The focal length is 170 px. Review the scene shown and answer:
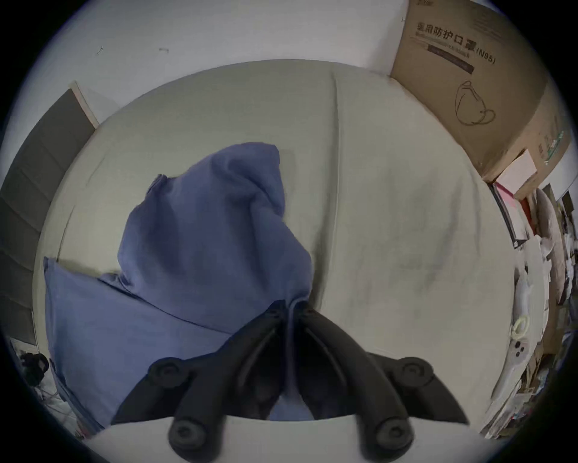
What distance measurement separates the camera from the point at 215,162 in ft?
0.457

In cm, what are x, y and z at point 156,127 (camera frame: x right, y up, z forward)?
(-25.3, 19.9, 22.3)

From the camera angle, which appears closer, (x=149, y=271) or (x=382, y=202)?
(x=149, y=271)

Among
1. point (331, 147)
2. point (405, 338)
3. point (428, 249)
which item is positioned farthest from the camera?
point (331, 147)

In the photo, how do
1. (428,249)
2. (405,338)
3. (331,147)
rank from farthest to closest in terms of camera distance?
(331,147) → (428,249) → (405,338)

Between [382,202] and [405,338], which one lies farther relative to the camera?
[382,202]

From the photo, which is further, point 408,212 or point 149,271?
point 408,212

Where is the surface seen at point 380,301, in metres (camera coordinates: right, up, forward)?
(0.073, -0.056, 0.118)

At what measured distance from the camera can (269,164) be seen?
0.145 metres

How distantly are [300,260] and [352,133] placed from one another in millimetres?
188

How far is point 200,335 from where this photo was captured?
108 millimetres

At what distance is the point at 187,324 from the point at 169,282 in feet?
0.123

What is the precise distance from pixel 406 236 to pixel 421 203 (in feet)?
0.180

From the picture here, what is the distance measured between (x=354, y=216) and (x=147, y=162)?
28.1 cm

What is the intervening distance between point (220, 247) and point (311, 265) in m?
0.073

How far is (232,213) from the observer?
0.444 feet

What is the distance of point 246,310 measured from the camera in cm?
11.6

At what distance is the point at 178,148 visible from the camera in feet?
0.616

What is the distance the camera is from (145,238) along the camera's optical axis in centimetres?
12.2

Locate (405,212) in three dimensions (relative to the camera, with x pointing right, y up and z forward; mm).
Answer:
(121, 20, 150)

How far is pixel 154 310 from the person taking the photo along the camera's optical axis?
0.114 metres

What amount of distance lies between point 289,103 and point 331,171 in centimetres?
16.5

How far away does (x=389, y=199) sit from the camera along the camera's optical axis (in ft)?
0.511
